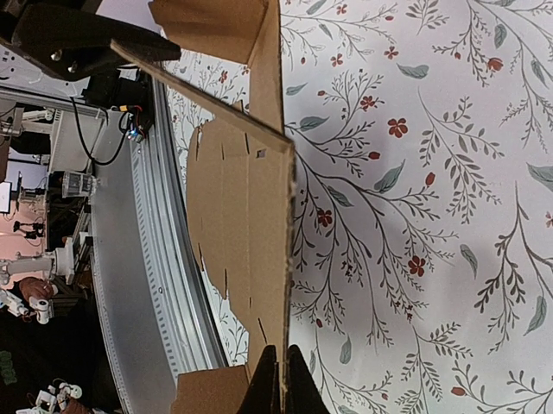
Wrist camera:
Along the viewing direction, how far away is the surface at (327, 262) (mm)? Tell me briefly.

Along the camera's viewing axis, the surface at (327, 262) is 242 millimetres out.

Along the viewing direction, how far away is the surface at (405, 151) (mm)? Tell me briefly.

Along the camera's viewing axis, the surface at (405, 151) is 204 millimetres out.

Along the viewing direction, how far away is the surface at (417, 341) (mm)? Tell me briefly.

Along the camera's viewing axis, the surface at (417, 341) is 183 millimetres out.

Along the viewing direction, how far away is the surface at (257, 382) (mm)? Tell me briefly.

Along the camera's viewing axis, the surface at (257, 382) is 68 millimetres out.

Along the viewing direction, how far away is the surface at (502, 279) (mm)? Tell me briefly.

Along the camera's viewing axis, the surface at (502, 279) is 149 millimetres out.

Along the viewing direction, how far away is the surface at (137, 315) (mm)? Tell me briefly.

Along the camera's viewing axis, the surface at (137, 315) is 501 millimetres out.

